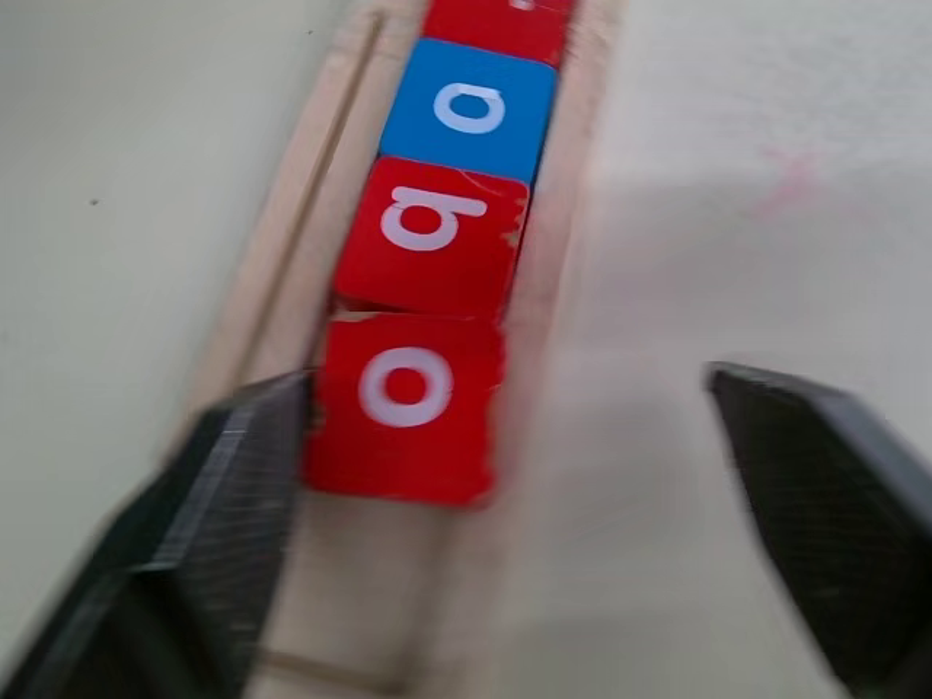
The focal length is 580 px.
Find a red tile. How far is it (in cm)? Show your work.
Position in the image: (405, 382)
Edges: (397, 499), (413, 315)
Apparent span = √((413 - 397)² + (499 - 315)²) = 185 px
Real span ≈ 3.3 cm
Distance from the camera = focal length × real span / apparent span = 580 × 3.3 / 185 = 10.3 cm
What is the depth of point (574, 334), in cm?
11.1
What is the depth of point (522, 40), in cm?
13.1
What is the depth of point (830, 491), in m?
0.069
